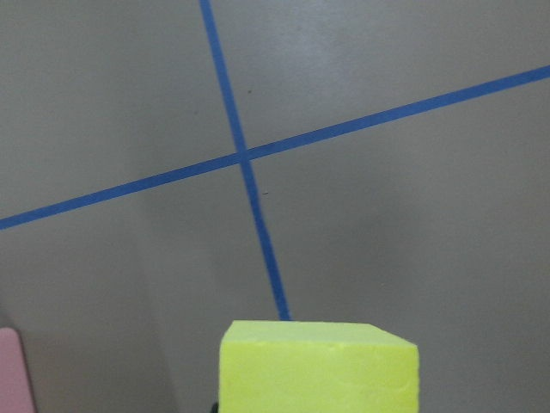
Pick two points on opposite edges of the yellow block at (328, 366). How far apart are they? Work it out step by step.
Real size: about 5.6 cm
Endpoints: (220, 366), (418, 366)
Size in pixels = 418 - 220 = 198 px
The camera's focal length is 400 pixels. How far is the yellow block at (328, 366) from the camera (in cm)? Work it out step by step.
Depth = focal length * real size / size in pixels = 400 * 5.6 / 198 = 11.3 cm
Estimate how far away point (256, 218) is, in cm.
35.2
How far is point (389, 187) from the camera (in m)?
0.339
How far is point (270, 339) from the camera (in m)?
0.118
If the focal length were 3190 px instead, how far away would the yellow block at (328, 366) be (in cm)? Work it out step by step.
Depth = focal length * real size / size in pixels = 3190 * 5.6 / 198 = 90.2 cm
